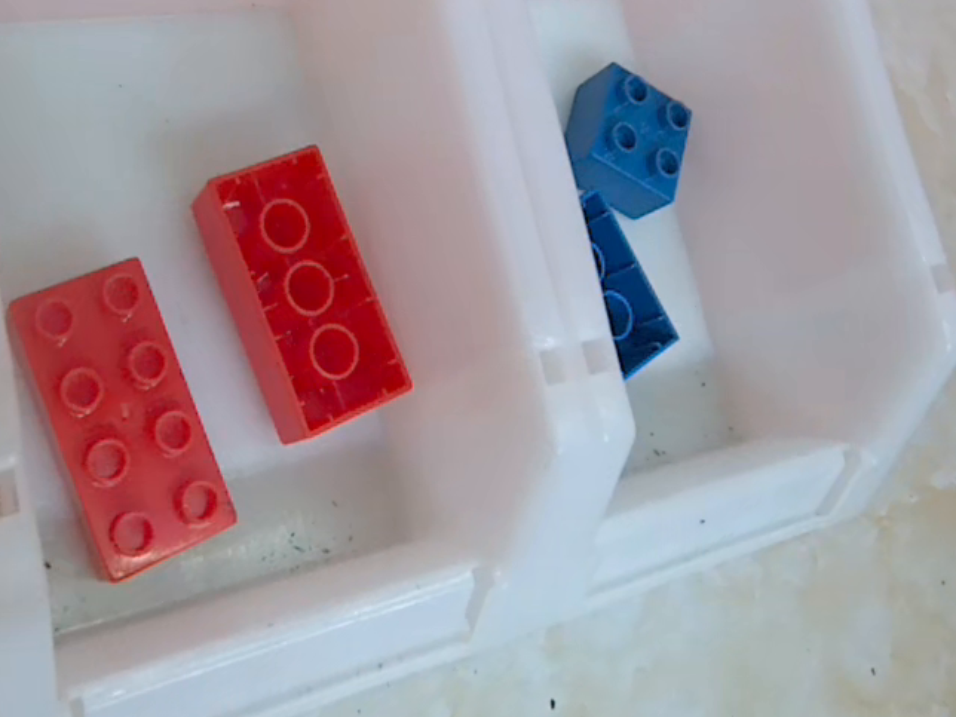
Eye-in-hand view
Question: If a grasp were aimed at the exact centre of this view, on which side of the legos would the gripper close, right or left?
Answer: right

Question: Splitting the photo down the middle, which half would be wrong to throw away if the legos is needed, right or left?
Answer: left

